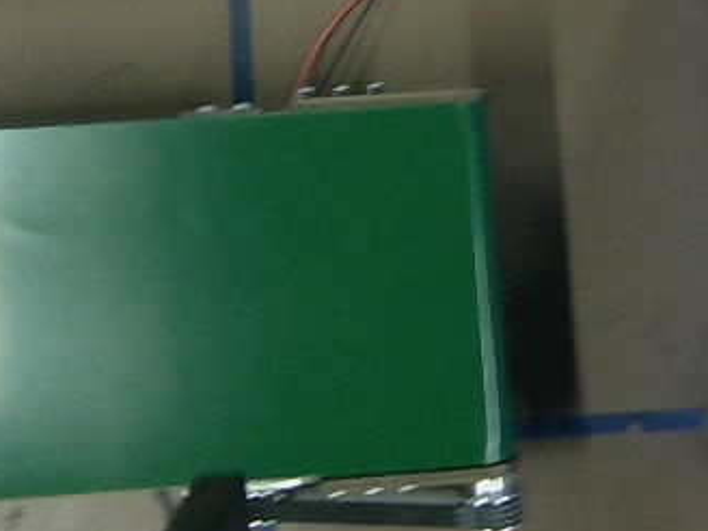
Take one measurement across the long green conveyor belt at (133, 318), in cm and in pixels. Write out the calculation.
Physical size ≈ 14.6 cm
Opposite edges: (118, 123), (147, 487)
Size in the image = √((147 - 118)² + (487 - 123)²) = 365 px
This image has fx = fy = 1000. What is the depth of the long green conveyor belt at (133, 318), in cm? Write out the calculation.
Depth = focal length × physical size / size in the image = 1000 × 14.6 / 365 = 40.0 cm
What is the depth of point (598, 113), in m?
0.484
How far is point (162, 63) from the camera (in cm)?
47.6
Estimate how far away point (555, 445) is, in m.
0.480
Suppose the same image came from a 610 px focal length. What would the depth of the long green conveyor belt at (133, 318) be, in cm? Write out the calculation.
Depth = focal length × physical size / size in the image = 610 × 14.6 / 365 = 24.4 cm
